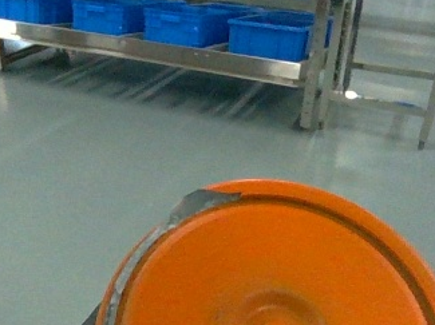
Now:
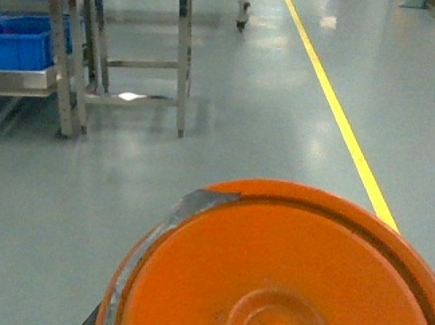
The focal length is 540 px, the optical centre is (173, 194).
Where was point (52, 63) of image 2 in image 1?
[308, 57]
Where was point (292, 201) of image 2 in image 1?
on the gripper
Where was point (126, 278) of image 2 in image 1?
on the gripper
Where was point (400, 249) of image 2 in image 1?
on the gripper
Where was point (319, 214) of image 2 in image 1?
on the gripper
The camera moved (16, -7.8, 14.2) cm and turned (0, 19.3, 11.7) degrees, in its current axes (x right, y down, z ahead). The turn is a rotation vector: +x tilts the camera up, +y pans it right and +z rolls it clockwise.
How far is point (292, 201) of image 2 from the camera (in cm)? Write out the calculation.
In image 1: it moves with the camera, so can't triangulate
Estimated depth ≈ 6.8 cm
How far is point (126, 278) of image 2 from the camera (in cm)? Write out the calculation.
In image 1: it moves with the camera, so can't triangulate
Estimated depth ≈ 6.8 cm
